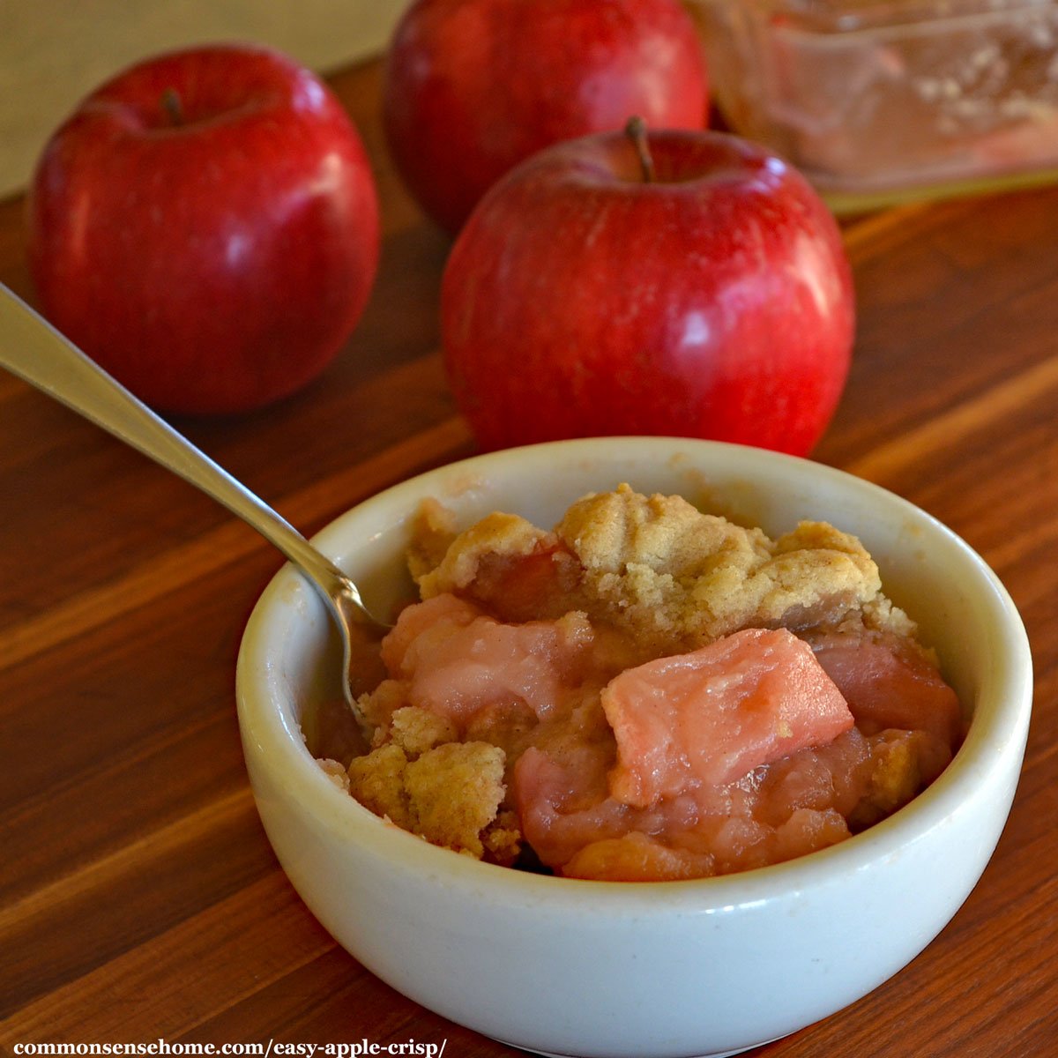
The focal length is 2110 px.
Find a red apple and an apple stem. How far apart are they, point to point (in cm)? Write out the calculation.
Red apple: at (651, 296), depth ≈ 41.6 cm
Apple stem: at (641, 146), depth ≈ 44.1 cm
Difference across the image ≈ 3.4 cm
Depth difference = 44.1 − 41.6 = 2.5 cm
Straight-line distance = √(difference across the image² + depth difference²) = √(3.4² + 2.5²) = 4.2 cm
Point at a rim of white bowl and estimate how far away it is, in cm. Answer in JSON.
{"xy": [656, 894], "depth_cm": 30.0}
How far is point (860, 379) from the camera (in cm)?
48.2
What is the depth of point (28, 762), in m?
0.390
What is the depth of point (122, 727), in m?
0.396
